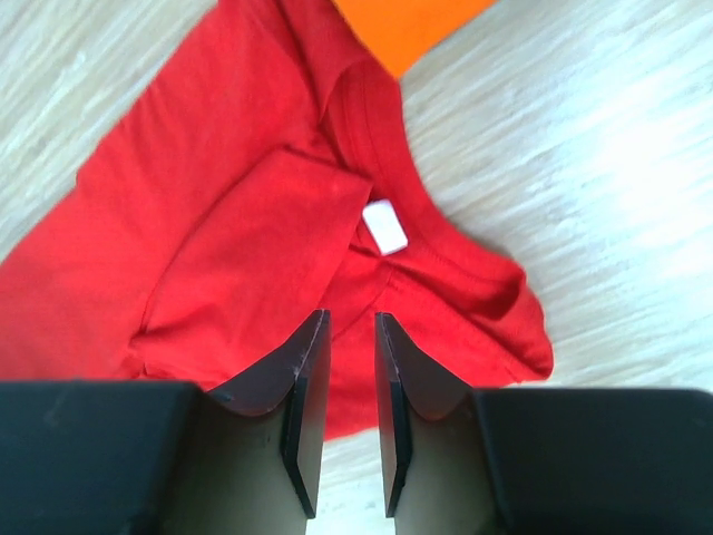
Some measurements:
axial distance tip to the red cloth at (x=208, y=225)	10.1 centimetres
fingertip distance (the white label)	8.7 centimetres
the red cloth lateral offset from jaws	8.6 centimetres to the left
